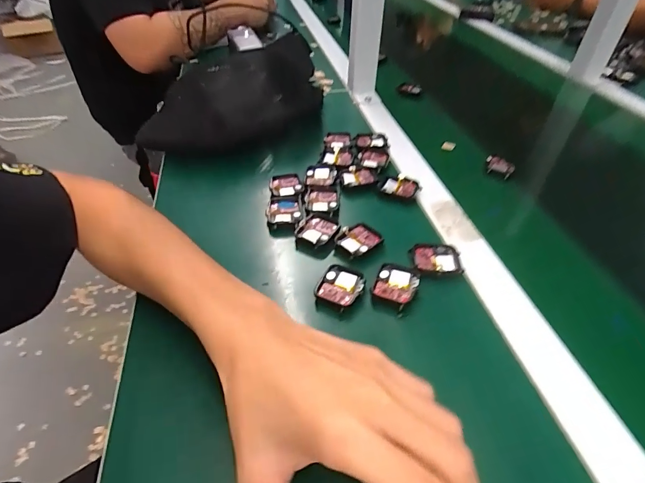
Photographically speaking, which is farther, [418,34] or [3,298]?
[418,34]

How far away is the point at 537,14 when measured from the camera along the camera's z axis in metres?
1.089

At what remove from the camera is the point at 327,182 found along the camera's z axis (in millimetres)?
449

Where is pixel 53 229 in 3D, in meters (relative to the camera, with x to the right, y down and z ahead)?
(-0.216, -0.010, 0.300)

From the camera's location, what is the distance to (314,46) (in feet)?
2.793

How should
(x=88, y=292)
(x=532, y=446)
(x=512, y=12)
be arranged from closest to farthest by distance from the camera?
(x=532, y=446), (x=512, y=12), (x=88, y=292)

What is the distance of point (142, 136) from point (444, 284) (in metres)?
0.435

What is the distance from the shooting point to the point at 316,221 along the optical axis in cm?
39.6

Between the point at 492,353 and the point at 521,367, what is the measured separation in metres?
0.021

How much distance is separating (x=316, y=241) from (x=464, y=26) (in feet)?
3.084

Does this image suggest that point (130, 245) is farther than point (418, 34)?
No

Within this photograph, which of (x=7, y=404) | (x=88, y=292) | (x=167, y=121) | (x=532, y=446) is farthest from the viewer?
(x=88, y=292)

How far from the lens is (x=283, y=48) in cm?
55.7

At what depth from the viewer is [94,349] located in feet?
3.677

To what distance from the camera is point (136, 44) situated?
75.7 centimetres

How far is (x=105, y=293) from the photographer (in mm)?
1280

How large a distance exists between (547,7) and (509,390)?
1.245 m

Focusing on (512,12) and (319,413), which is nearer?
(319,413)

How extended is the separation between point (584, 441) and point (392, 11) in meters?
1.862

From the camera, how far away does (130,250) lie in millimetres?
309

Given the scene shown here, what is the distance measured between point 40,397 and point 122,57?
0.909m

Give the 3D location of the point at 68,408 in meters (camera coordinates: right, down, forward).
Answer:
(-0.675, 0.445, 0.992)

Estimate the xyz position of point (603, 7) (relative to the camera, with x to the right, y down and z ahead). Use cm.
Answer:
(46.8, -39.1, 63.8)
